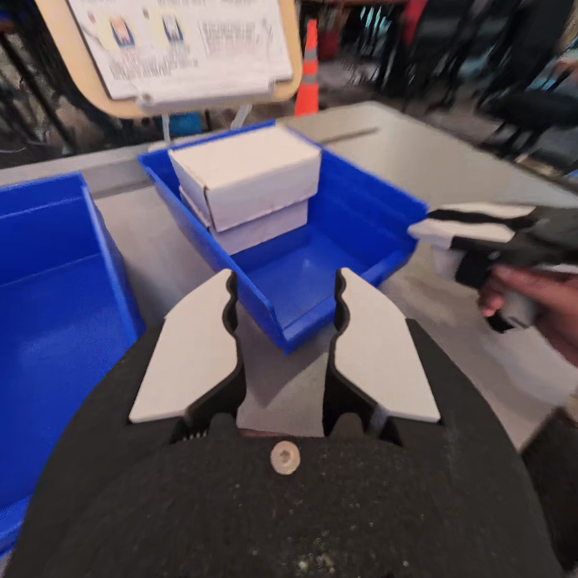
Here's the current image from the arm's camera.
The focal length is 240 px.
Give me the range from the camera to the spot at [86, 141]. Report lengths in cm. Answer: around 196.2 cm
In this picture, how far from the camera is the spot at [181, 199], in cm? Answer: around 34.6 cm
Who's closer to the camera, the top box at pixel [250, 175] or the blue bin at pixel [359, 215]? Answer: the top box
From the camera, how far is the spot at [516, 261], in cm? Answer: around 19.3 cm
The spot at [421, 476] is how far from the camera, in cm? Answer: around 4.6 cm
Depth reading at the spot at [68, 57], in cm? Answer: around 30.1 cm
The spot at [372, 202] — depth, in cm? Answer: around 30.2 cm
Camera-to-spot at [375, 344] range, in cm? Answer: around 7.9 cm
